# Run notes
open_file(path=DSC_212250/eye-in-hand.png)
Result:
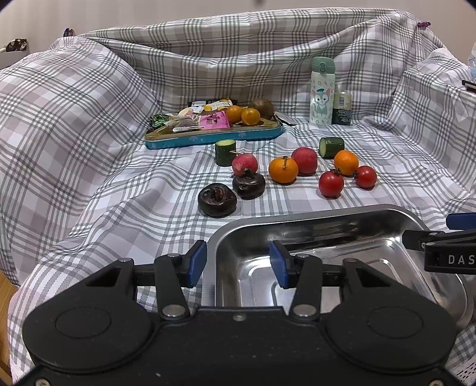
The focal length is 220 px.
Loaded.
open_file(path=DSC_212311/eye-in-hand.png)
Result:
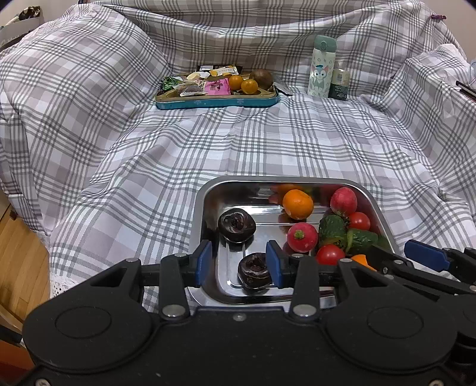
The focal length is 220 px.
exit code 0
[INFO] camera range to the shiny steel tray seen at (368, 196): 28.9 cm
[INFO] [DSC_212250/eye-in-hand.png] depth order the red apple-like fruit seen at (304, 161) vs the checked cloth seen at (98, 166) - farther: the checked cloth
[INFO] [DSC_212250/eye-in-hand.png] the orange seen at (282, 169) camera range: 29.5 cm
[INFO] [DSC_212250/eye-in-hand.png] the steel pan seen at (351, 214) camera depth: 22.7 cm
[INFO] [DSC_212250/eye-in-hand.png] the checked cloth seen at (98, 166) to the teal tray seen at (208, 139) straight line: 23.0 cm
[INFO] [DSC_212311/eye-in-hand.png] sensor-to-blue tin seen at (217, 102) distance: 48.2 cm
